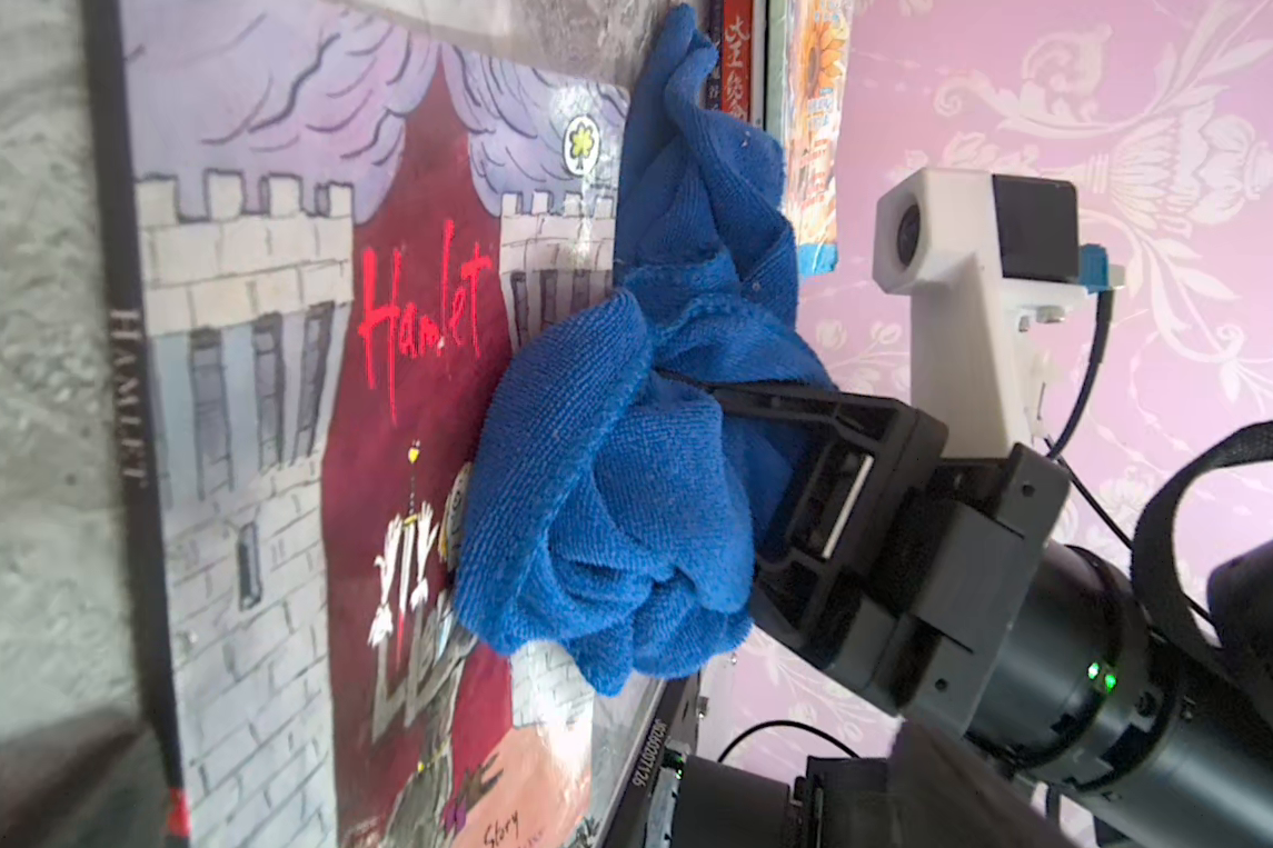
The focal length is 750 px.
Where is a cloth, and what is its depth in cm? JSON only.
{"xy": [624, 499], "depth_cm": 16.8}
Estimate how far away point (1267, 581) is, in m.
0.182
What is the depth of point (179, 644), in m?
0.099
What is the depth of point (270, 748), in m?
0.118
